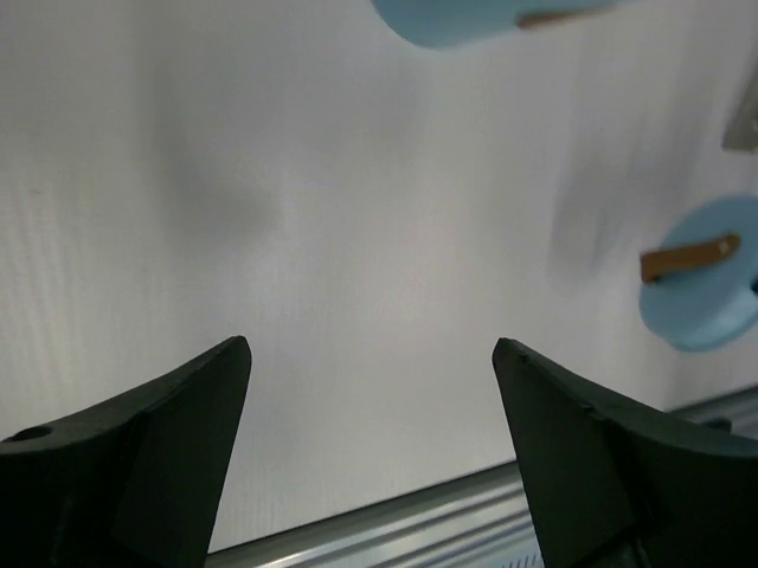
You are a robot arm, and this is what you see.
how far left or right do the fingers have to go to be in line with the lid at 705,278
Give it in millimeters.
right 190 mm
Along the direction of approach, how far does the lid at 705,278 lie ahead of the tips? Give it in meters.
0.096 m
